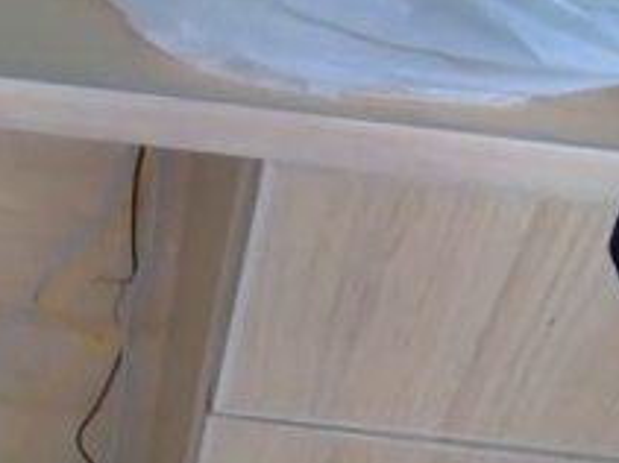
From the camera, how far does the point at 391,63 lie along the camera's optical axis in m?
0.280

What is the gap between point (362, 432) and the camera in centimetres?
37.9

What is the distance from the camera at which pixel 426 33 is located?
0.276 metres

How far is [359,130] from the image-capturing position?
0.909 feet

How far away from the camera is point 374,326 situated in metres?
0.340

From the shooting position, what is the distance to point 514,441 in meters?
0.388

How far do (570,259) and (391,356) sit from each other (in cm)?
7.1

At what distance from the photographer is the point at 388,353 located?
13.78 inches

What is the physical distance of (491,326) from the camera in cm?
34.4

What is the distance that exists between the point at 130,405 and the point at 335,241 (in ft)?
2.729

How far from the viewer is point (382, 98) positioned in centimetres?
28.8

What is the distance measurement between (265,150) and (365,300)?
7.9 centimetres

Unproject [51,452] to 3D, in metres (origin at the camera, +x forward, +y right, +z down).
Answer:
(1.154, -0.322, 0.277)

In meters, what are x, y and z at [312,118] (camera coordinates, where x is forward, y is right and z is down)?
(0.274, 0.000, -0.031)

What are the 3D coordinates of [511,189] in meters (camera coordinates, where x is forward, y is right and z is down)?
(0.293, 0.058, -0.012)

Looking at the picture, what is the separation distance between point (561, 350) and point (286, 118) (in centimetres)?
14.5

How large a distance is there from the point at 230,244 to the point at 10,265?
2.218ft
